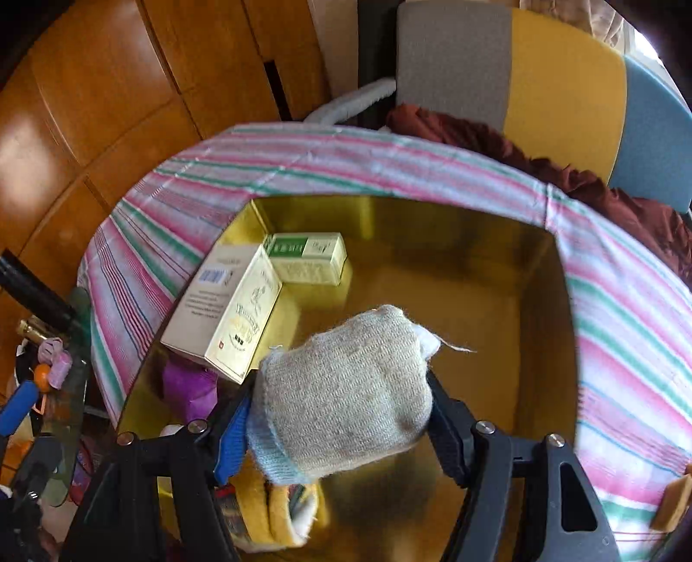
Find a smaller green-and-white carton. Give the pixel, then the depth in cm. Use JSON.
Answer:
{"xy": [307, 257], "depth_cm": 20.8}

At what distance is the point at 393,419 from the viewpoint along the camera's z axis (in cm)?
8.3

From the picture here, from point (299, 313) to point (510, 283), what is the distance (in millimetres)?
182

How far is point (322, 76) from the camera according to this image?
0.945 metres

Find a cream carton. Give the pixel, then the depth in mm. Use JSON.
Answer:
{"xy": [225, 316], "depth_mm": 165}

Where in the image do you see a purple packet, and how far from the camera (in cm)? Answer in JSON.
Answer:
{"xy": [190, 385], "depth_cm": 15.1}

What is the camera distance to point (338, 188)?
30.3 centimetres

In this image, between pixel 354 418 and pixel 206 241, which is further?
pixel 206 241

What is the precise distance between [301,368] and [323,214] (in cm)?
17.3

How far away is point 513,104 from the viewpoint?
1.586 feet

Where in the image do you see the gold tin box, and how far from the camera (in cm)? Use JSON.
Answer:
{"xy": [541, 303], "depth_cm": 16.0}

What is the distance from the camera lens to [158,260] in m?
0.308

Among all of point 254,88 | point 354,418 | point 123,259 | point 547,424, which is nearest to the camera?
point 354,418

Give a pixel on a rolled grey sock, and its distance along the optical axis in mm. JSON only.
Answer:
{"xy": [346, 389], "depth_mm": 89}

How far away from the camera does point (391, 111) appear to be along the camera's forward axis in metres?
0.390

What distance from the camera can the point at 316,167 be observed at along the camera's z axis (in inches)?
13.45

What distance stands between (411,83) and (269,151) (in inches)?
23.89

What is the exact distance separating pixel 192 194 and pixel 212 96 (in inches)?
23.19

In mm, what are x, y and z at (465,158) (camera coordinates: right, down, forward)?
(174, -198, 301)

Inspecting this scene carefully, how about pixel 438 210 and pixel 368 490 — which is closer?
pixel 368 490

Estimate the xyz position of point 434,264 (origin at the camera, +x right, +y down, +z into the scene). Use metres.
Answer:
(0.081, -0.032, 0.218)

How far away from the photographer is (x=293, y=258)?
210 millimetres
